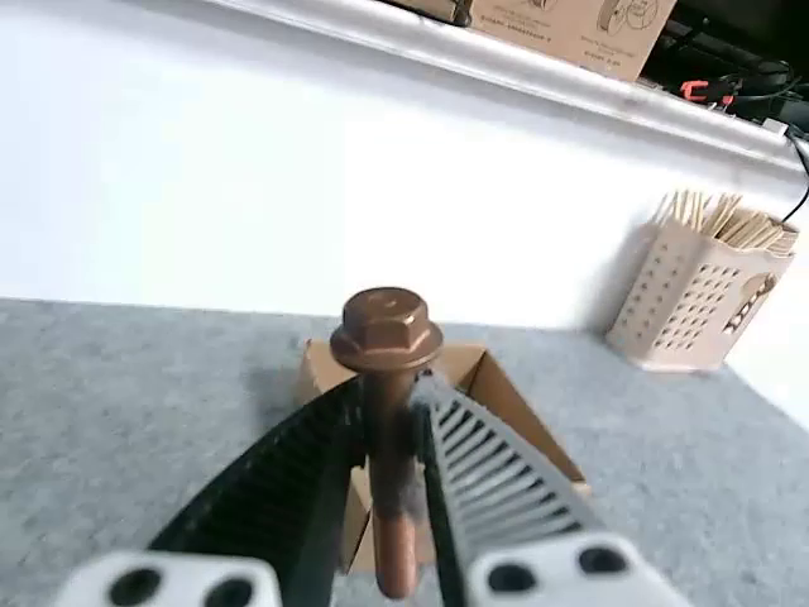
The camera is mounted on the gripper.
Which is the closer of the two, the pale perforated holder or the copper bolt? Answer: The copper bolt.
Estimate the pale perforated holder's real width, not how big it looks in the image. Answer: 13.3 cm.
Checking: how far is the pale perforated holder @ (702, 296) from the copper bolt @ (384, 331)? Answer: 56.7 cm.
